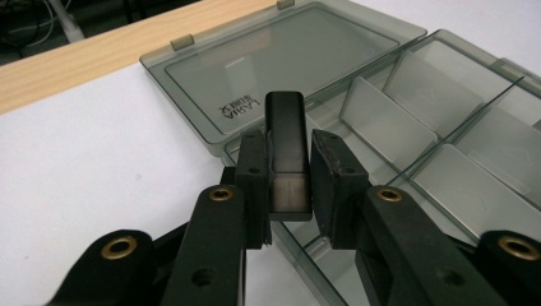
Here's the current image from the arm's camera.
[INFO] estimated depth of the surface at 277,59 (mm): 237
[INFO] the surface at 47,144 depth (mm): 187
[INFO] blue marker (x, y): can't see any blue marker
